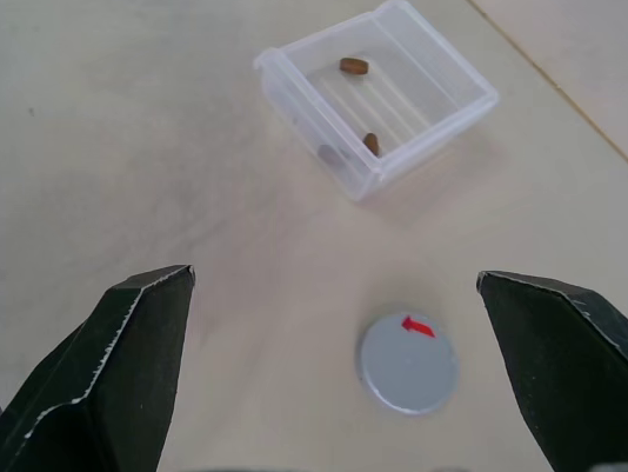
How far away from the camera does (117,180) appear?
0.789 ft

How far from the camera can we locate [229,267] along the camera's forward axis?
0.235 metres

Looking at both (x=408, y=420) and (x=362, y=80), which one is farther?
(x=362, y=80)

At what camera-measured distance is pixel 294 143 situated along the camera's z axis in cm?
27.7

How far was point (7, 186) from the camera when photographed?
0.741 ft

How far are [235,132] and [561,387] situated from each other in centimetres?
22.9

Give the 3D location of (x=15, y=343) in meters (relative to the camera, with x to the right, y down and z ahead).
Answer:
(-0.130, 0.047, 0.198)

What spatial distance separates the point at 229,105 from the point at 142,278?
0.210 m

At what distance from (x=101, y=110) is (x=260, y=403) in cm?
18.0

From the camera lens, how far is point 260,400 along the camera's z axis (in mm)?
209

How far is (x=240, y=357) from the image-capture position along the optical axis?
0.216 meters

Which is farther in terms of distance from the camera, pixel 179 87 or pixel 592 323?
pixel 179 87

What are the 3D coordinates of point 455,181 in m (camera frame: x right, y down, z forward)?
(0.087, -0.034, 0.291)

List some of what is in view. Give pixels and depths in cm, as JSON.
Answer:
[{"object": "lid", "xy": [407, 361], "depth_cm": 22.7}, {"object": "box", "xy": [383, 92], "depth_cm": 30.8}]

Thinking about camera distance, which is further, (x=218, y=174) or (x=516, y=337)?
(x=218, y=174)

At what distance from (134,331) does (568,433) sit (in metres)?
0.070

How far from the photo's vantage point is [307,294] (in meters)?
0.238

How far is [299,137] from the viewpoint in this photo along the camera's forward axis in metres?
0.278
